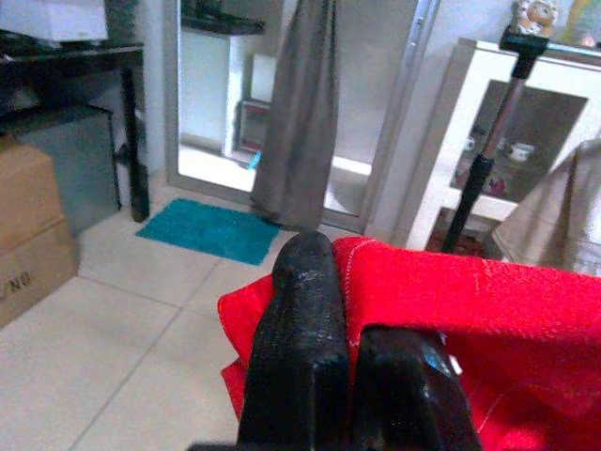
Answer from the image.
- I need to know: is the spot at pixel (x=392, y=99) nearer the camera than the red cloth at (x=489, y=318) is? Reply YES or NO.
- NO
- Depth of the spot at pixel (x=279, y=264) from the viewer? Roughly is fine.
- 7 cm
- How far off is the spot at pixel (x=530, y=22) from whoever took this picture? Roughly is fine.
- 109 cm
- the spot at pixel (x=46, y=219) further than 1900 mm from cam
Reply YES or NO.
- NO
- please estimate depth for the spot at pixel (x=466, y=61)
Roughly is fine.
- 97 cm
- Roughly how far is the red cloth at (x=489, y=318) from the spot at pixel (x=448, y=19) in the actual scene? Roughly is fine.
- 136 cm
